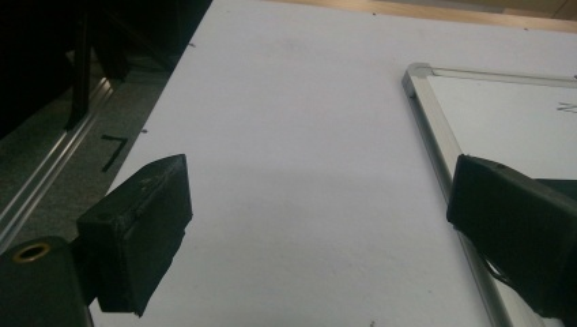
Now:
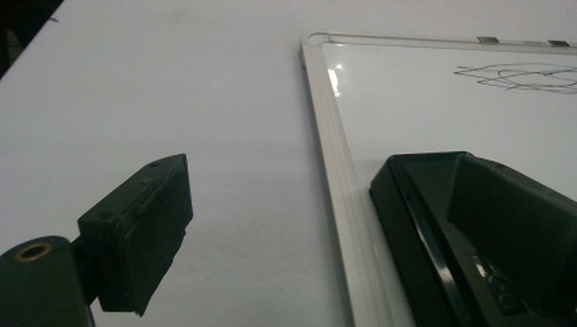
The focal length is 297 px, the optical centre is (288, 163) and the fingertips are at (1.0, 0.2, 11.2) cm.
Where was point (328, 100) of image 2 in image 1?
[444, 127]
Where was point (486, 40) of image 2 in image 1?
out of view
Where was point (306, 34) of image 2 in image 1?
[413, 67]
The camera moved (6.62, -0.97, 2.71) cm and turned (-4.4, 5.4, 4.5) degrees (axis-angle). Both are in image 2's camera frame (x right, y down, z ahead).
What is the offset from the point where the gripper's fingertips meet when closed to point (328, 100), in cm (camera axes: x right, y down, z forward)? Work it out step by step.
Same point in image 1: (444, 127)
Lens distortion: small
Without the rotation = (444, 127) rotated by (4.4, -5.4, -4.5) degrees = (408, 95)
Disparity in x = 408 − 328 = 80 px
Pixels from centre = 408 − 288 = 120 px
Depth = (focal length × move right − pixels from centre × move ahead) / disparity = (297 × 6.62 − 120 × 2.71) / 80 = (1966.14 − 325.2) / 80 = 1640.94 / 80 = 20.5 cm
Right of the camera = (x − centre x) × depth / focal length = (328 − 288) × 20.5 / 297 = 2.8 cm
Down from the camera = (y − centre y) × depth / focal length = (100 − 163) × 20.5 / 297 = -4.3 cm
From the fingertips = (right, down, depth) − fingertips = (2.8, -4.3, 20.5) − (1.0, 0.2, 11.2) = (1.8, -4.5, 9.3) cm
Between the fingers? no
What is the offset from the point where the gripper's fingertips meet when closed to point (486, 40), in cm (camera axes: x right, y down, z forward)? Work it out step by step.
Same point in image 1: out of view, so can't triangulate
Depth by eye ≈ 27.1 cm
Right of the camera ≈ 18.3 cm
Down from the camera ≈ -11.4 cm
From the fingertips = (right, down, depth) − fingertips = (18.3, -11.4, 27.1) − (1.0, 0.2, 11.2) = (17.3, -11.6, 15.9) cm
Between the fingers? no
